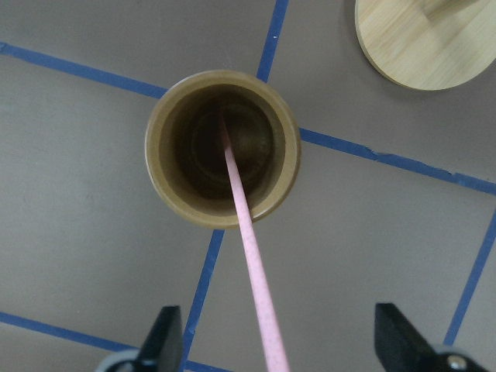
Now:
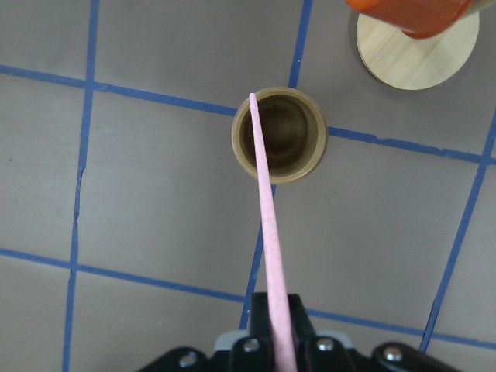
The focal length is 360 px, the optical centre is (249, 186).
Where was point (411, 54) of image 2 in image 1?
[426, 42]
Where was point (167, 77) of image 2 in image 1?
[90, 40]
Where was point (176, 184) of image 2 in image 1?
[91, 193]
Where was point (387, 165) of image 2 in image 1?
[383, 189]
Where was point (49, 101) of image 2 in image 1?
out of view
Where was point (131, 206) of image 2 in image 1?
[24, 219]
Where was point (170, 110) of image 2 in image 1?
[90, 87]
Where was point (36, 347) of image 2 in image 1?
out of view
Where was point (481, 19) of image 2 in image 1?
out of view
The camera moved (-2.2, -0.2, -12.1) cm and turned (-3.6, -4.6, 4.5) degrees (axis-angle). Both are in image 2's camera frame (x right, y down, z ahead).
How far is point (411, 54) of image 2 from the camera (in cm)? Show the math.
In image 1: (426, 42)
Lens distortion: small
With the camera's turn undone = (426, 42) rotated by (3.6, 4.6, -4.5) degrees = (456, -8)
Shift in y = -8 - 54 = -62 px
Pixels from centre = -8 - 186 = -194 px
Depth = (focal length * move down - pixels from centre * move ahead) / shift = (360 * (-0.2) - (-194) * (-12.1)) / (-62) = (-72 - 2347.4) / (-62) = -2419.4 / (-62) = 39.0 cm
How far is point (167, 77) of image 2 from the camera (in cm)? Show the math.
In image 1: (90, 40)
Lens distortion: small
With the camera's turn undone = (90, 40) rotated by (3.6, 4.6, -4.5) degrees = (108, 30)
Shift in x = 108 - 167 = -59 px
Pixels from centre = 108 - 249 = -141 px
Depth = (focal length * move right - pixels from centre * move ahead) / shift = (360 * (-2.2) - (-141) * (-12.1)) / (-59) = (-792 - 1706.1) / (-59) = -2498.1 / (-59) = 42.3 cm
